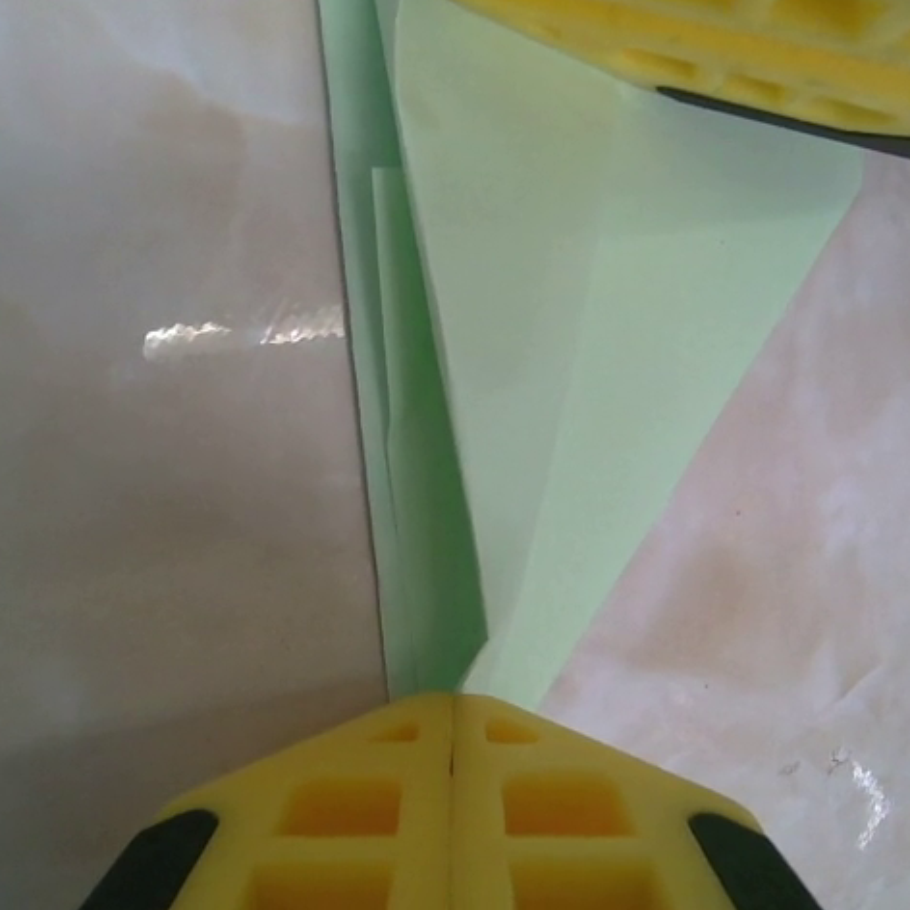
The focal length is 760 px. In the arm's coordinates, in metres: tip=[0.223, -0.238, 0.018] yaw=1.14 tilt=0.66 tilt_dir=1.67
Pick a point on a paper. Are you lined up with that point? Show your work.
Paper: pixel (621, 238)
Spot straight below the gripper: (427, 712)
Offset right in the picture: about 0.031 m
Offset up in the picture: about 0.063 m
Picture right, in the arm's axes = (cos(yaw), sin(yaw)) = (cos(1.14), sin(1.14)) = (0.418, 0.909)
Picture up, in the arm's axes = (-sin(yaw), cos(yaw)) = (-0.909, 0.418)
Move = offset right * picture right + offset up * picture up = 0.031 * (0.418, 0.909) + 0.063 * (-0.909, 0.418) = (-0.044, 0.055) m
Goal = tip + move = (0.223, -0.238) + (-0.044, 0.055) = (0.179, -0.183) m
Distance to move = sqrt((-0.044)^2 + 0.055^2) = 0.070 m
Lined up (within 0.02 m)? 0.070 >= 0.02, so no
